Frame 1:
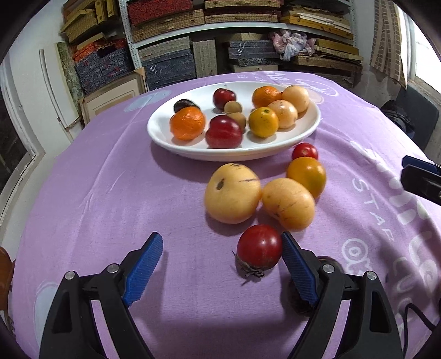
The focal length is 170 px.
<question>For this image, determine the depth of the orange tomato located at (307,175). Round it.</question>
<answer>12 centimetres</answer>
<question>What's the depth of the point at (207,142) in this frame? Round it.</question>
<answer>18 centimetres</answer>
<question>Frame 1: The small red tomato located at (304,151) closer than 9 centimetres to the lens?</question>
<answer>no</answer>
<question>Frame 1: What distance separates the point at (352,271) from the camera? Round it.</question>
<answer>9 centimetres</answer>
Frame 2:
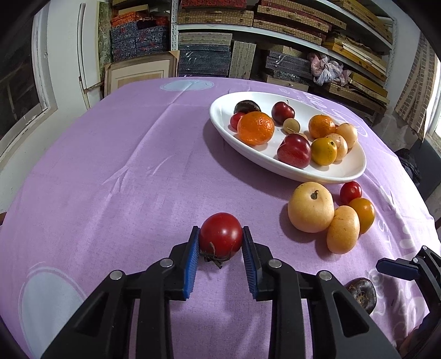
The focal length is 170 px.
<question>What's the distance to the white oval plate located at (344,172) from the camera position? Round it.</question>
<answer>19 centimetres</answer>
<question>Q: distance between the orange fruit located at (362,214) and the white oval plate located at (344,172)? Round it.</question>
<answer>9 centimetres</answer>
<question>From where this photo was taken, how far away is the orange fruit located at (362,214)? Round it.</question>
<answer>12 centimetres</answer>
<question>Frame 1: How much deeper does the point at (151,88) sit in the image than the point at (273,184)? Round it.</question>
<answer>99 centimetres</answer>
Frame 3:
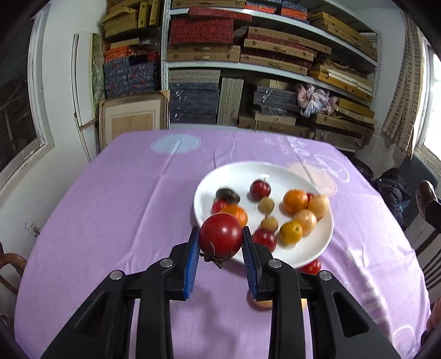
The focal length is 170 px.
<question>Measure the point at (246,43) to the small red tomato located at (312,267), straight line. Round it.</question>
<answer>130 centimetres</answer>
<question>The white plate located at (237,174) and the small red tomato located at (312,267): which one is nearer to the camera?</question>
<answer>the small red tomato</answer>
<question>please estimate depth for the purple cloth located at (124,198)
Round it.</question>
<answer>32 centimetres</answer>
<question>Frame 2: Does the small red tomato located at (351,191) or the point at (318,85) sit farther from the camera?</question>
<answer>the point at (318,85)</answer>
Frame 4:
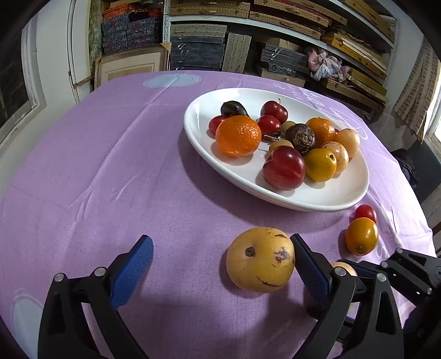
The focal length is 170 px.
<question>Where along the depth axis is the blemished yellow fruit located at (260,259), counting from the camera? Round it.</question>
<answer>9 centimetres</answer>
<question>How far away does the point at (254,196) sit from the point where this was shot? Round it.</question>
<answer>16 centimetres</answer>
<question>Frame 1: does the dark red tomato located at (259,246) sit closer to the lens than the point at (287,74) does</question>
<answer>yes</answer>
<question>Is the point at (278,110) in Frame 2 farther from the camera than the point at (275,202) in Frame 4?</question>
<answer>yes</answer>
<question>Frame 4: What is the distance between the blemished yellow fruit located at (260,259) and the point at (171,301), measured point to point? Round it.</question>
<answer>7 centimetres</answer>
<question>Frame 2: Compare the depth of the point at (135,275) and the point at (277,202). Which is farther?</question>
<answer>the point at (277,202)</answer>
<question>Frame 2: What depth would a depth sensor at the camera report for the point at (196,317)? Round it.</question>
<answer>9 centimetres</answer>
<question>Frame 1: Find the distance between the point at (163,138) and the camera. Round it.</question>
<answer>22 centimetres</answer>
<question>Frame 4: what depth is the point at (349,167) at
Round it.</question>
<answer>19 centimetres</answer>
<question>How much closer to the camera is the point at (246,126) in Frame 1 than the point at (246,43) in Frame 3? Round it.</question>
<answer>63 centimetres</answer>
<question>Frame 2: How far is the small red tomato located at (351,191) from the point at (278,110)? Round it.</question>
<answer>17 centimetres</answer>
